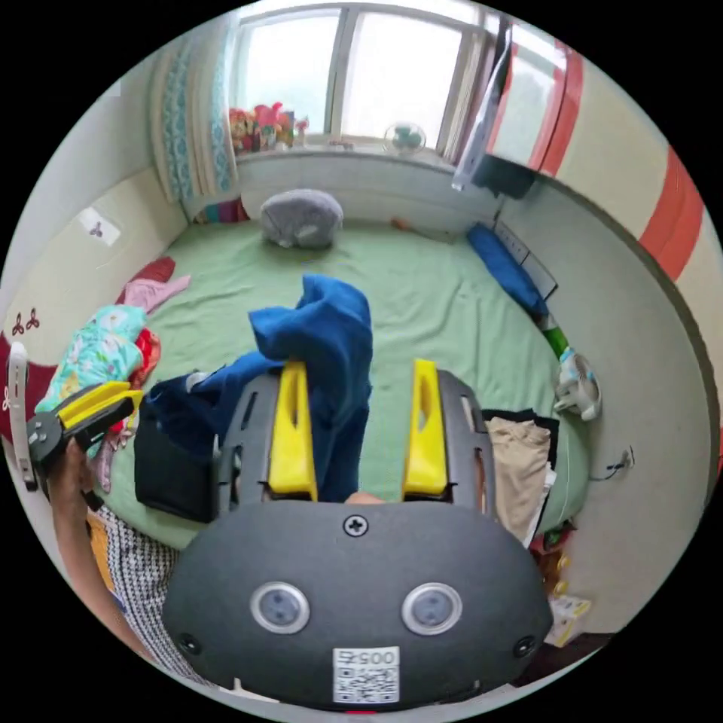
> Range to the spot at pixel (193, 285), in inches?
29.5 inches
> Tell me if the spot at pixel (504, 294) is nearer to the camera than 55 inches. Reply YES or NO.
YES
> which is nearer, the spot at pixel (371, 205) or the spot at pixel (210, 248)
the spot at pixel (210, 248)
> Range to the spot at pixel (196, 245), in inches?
35.8 inches
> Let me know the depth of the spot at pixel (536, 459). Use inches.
15.0 inches
